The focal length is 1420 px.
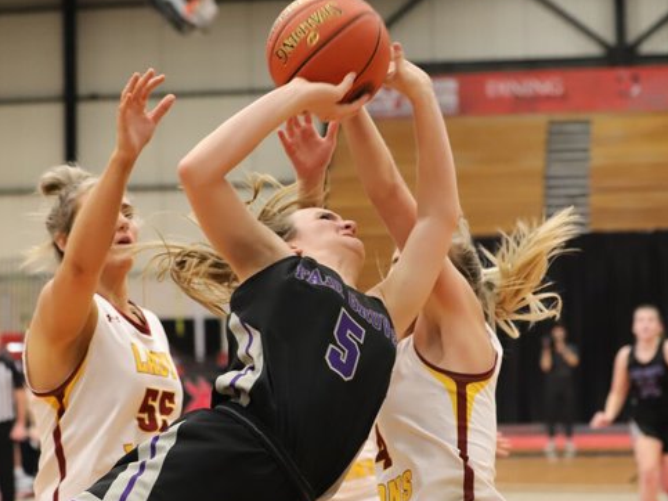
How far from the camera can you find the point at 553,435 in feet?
64.0

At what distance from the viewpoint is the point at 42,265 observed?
162 inches

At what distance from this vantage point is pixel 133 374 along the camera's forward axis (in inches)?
143

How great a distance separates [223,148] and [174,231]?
21.8 metres

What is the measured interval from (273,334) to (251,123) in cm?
43

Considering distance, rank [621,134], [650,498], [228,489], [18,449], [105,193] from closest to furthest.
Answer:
[228,489]
[105,193]
[650,498]
[18,449]
[621,134]

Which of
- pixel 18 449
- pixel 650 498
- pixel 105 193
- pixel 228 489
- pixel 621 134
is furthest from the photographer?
pixel 621 134

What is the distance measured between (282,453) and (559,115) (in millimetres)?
20940

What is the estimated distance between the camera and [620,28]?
23394 mm

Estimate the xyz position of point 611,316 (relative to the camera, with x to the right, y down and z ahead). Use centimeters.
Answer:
(419, 99, 2142)

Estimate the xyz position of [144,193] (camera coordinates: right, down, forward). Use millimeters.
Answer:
(-3287, -996, 24631)

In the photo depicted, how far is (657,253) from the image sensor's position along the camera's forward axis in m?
21.1

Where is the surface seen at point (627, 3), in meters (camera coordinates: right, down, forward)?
(4.86, -4.09, 23.52)

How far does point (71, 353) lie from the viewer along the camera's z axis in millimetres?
3528

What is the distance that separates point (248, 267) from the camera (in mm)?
2920

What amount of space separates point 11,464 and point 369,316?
381 inches

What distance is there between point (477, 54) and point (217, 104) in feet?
15.0

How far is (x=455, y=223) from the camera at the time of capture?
3322 millimetres

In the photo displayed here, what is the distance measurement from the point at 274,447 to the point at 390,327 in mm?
441

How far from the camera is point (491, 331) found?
3.82 metres

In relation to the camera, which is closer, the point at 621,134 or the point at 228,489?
the point at 228,489

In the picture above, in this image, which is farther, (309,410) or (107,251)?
(107,251)

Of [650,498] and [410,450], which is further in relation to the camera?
[650,498]
